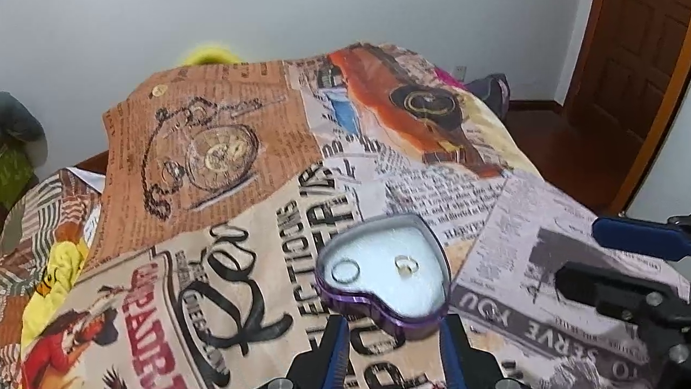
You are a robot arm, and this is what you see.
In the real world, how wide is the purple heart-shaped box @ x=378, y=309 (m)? 0.100 metres
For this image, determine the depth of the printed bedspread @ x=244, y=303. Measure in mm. 249 millimetres
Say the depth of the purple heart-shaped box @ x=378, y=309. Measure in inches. 8.8 inches
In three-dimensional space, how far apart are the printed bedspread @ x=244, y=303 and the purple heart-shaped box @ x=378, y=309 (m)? 0.115 metres
